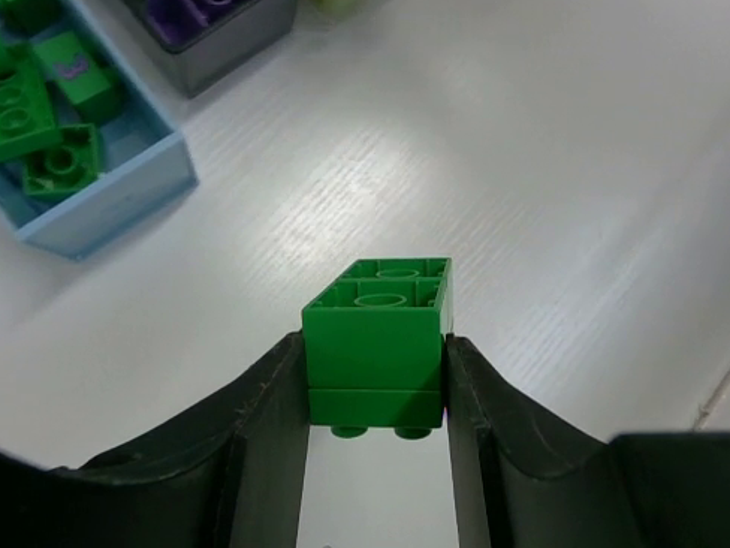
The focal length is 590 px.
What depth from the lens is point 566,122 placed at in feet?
1.155

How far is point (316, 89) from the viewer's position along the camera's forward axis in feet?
1.073

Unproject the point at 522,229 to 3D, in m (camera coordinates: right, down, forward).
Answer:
(0.093, -0.026, 0.340)

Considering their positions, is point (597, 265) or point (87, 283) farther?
point (597, 265)

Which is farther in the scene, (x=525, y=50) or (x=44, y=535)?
(x=525, y=50)

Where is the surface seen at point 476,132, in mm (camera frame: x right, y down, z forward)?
(66, -83, 341)

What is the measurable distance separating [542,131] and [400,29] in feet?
0.340

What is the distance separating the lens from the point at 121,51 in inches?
12.27

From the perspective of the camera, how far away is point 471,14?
0.349 meters

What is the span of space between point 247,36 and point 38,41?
0.337ft

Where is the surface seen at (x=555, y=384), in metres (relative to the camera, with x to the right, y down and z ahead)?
(0.111, 0.064, 0.333)

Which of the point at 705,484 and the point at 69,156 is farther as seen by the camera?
the point at 69,156

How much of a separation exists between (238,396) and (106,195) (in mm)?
166

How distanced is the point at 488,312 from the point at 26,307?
9.31 inches

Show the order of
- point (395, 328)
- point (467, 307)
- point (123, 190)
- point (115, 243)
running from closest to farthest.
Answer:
point (395, 328) < point (123, 190) < point (115, 243) < point (467, 307)

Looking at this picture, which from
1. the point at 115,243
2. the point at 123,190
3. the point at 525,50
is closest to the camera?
the point at 123,190

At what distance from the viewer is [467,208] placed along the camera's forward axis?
1.099ft

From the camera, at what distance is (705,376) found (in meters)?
0.351

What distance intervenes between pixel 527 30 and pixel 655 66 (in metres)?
0.092

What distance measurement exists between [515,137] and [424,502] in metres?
0.215

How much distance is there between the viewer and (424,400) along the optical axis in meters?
0.134

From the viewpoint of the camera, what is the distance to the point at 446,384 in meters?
0.133

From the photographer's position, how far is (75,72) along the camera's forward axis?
0.274 meters
